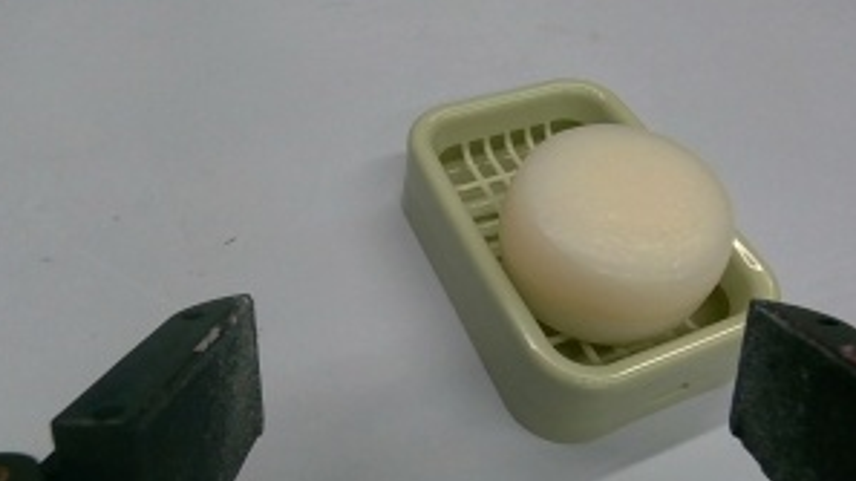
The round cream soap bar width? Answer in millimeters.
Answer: About 62 mm.
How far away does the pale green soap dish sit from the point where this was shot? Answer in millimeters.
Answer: About 166 mm.
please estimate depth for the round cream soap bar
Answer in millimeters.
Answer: About 171 mm.
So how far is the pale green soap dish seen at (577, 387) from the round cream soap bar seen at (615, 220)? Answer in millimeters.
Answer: About 47 mm.
